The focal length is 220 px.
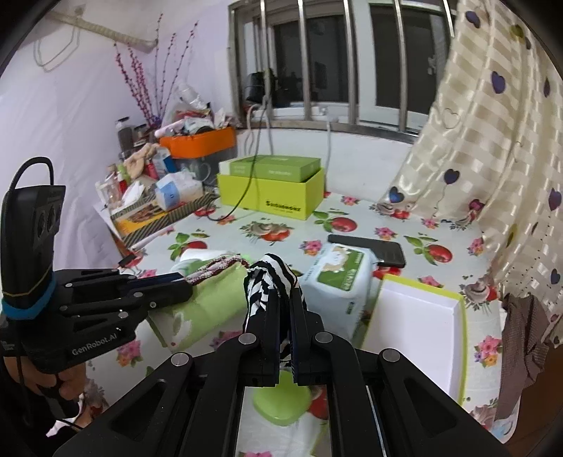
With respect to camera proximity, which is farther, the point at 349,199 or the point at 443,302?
the point at 349,199

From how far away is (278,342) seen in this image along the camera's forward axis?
0.079 m

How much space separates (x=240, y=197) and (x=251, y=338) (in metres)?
0.536

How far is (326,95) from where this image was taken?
597mm

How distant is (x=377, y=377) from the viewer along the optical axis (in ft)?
0.198

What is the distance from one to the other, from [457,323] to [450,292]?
2.13 inches

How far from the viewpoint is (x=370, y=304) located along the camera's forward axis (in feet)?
0.996

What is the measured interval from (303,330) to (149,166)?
3.012 ft

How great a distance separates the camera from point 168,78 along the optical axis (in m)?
0.658

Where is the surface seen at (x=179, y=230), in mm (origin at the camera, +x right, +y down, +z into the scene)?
(-262, -22, 519)

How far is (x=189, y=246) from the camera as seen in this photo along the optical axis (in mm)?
460

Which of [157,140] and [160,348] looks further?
[157,140]

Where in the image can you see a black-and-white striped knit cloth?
(269, 280)

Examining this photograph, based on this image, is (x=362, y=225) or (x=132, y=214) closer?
(x=362, y=225)

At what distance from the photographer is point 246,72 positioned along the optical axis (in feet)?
2.055

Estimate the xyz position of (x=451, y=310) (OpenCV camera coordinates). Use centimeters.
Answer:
(28.8, 12.1, 26.6)

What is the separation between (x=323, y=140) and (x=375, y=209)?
0.247 metres

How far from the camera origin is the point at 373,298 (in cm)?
31.4
